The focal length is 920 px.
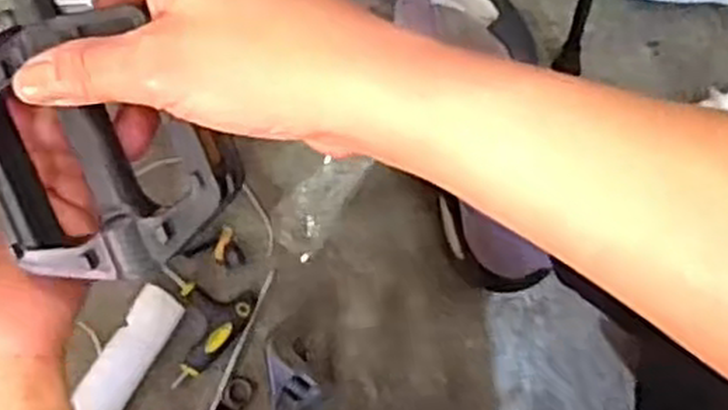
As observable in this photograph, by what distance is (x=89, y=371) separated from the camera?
2.478ft

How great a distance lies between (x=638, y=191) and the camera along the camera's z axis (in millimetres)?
266

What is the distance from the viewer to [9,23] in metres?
0.35

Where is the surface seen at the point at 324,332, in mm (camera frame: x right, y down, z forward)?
(-35, 109, 797)

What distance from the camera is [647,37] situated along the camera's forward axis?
838mm

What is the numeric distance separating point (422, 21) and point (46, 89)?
0.47 metres

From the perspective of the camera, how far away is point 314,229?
0.80m

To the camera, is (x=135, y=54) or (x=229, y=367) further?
(x=229, y=367)

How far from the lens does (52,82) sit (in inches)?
12.74

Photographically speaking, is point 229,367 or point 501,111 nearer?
point 501,111

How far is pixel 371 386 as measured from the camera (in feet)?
2.65

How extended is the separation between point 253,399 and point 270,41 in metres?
0.56

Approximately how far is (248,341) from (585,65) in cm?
38.8

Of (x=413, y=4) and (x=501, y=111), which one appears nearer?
(x=501, y=111)

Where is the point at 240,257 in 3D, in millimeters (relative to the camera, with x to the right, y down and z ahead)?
(-107, 45, 793)

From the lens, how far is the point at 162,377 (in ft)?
2.54

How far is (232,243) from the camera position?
2.597 ft

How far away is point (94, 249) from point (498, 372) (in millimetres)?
534

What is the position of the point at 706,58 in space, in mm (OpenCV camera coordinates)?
(303, -131, 826)

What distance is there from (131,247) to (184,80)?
82mm

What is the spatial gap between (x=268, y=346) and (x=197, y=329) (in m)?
0.06
